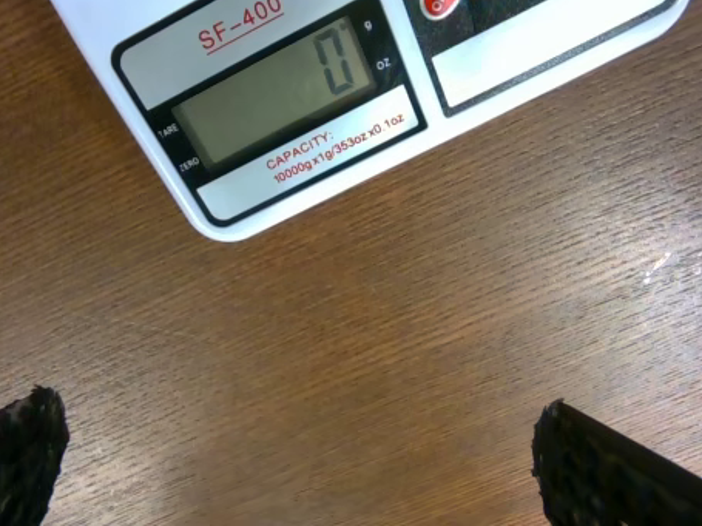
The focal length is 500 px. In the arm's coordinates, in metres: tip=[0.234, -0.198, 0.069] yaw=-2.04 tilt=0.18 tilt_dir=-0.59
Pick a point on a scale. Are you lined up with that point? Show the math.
Scale: at (289, 77)
Going straight down, the gripper lands at: (302, 282)
Gap right in the image ~ -0.004 m
Gap up in the image ~ 0.066 m
Image right, in the arm's axes = (cos(yaw), sin(yaw)) = (cos(-2.04), sin(-2.04)) = (-0.452, -0.892)
Image up, in the arm's axes = (-sin(yaw), cos(yaw)) = (0.892, -0.452)
Move = gap right * image right + gap up * image up = -0.004 * (-0.452, -0.892) + 0.066 * (0.892, -0.452) = (0.061, -0.026) m
Goal = tip + move = (0.234, -0.198) + (0.061, -0.026) = (0.295, -0.224) m
Length of the move = sqrt(0.061**2 + (-0.026)**2) = 0.066 m
Lined up (within 0.02 m)? 0.066 >= 0.02, so no
